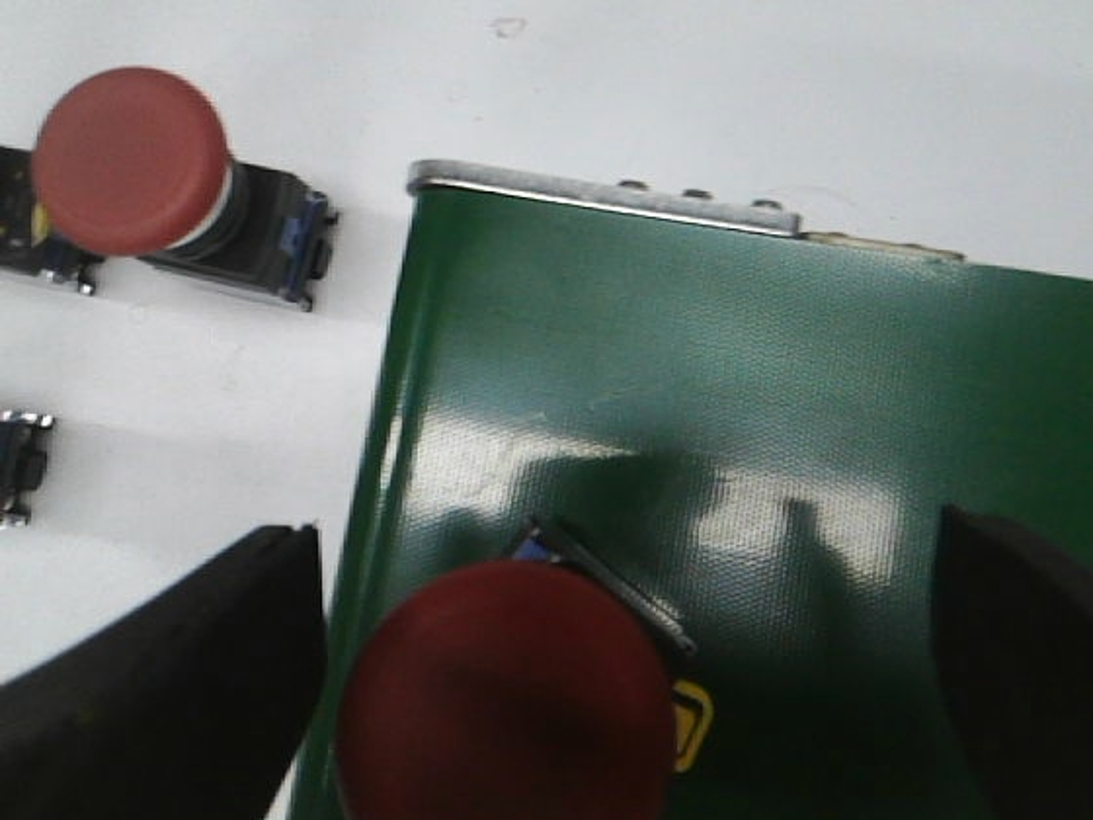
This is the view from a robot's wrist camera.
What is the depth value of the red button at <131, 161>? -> ~19 centimeters
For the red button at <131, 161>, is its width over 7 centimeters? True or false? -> false
